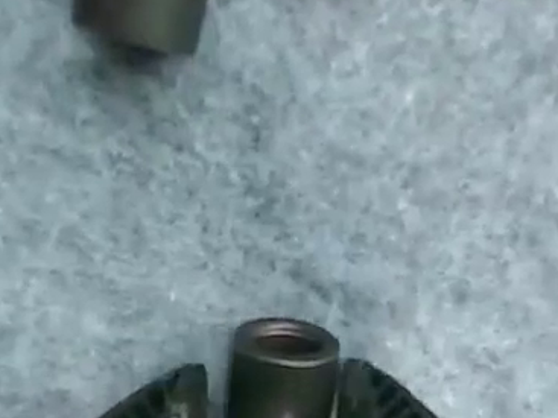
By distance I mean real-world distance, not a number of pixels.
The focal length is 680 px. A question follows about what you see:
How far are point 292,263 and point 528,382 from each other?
0.049m

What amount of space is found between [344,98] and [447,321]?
43 mm

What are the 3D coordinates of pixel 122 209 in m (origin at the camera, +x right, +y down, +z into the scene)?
(-0.026, 0.000, 0.116)

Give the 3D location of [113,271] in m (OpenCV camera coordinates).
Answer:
(-0.029, 0.011, 0.119)

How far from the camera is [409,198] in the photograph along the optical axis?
4.52 inches

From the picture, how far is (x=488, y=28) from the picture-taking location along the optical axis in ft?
0.356

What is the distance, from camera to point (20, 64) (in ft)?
0.366

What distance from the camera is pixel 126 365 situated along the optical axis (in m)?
0.123

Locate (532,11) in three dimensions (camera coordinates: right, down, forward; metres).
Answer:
(0.039, -0.030, 0.108)

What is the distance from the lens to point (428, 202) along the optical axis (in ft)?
0.377

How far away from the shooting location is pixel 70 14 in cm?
10.9

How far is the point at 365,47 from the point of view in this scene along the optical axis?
11.0cm

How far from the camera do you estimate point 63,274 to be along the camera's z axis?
0.390 feet

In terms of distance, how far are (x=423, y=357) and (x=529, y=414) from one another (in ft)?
0.077

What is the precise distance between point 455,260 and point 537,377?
28 mm

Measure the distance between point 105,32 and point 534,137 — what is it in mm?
68

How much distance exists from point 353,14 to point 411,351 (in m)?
0.058

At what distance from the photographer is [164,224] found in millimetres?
116
